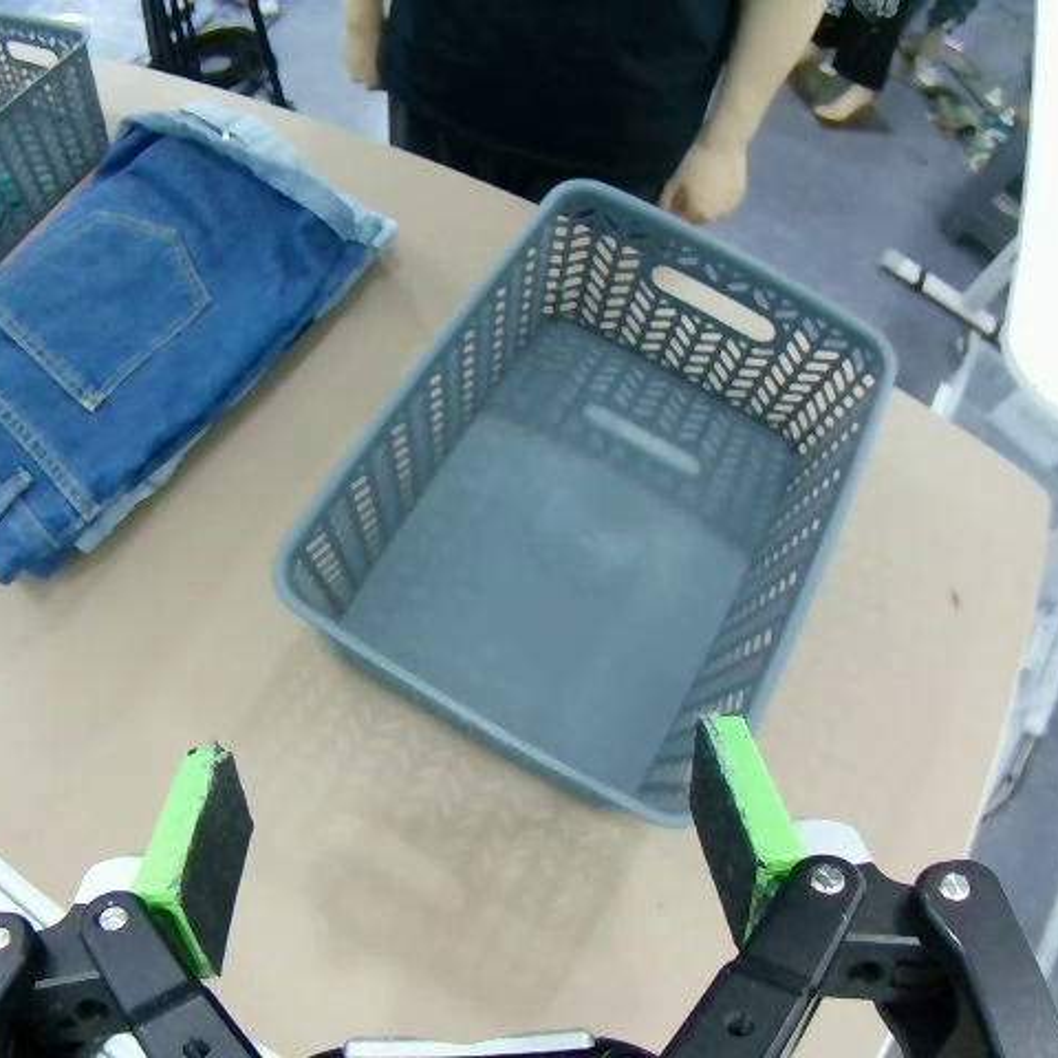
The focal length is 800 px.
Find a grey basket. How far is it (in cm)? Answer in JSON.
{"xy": [571, 545], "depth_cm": 49.1}
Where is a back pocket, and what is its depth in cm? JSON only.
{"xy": [104, 287], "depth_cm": 46.4}
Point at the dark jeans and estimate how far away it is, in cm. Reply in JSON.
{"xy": [527, 177], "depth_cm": 76.6}
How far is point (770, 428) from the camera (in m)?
0.532
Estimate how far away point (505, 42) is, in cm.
62.6
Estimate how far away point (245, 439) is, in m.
0.504
